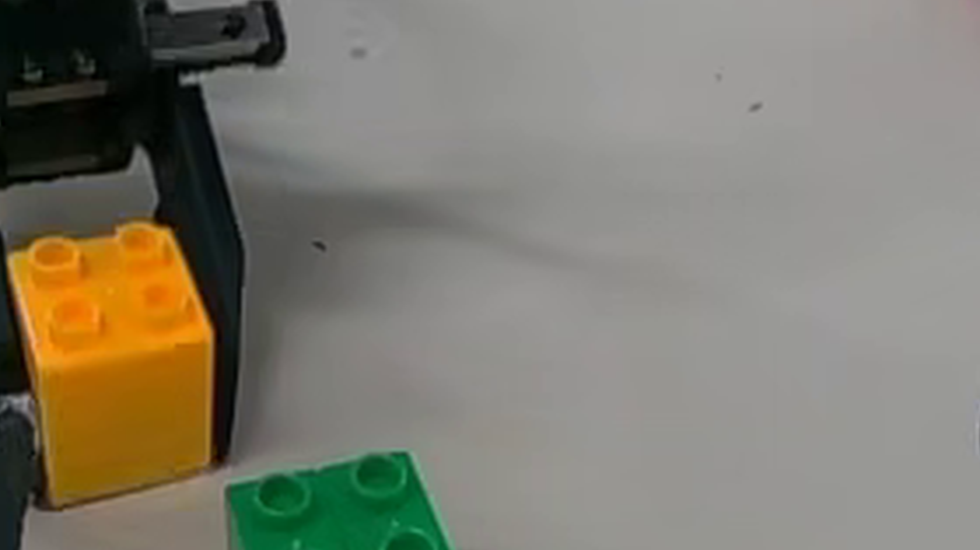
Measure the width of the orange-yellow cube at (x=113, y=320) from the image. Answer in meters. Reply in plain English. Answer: The estimated width of the orange-yellow cube at (x=113, y=320) is 0.031 meters.
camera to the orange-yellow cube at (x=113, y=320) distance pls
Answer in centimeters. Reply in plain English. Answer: Looking through the camera, the orange-yellow cube at (x=113, y=320) is about 24.1 centimeters away.
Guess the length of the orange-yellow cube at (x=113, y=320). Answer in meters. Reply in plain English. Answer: In the real world, the longest dimension of the orange-yellow cube at (x=113, y=320) is about 0.045 meters.
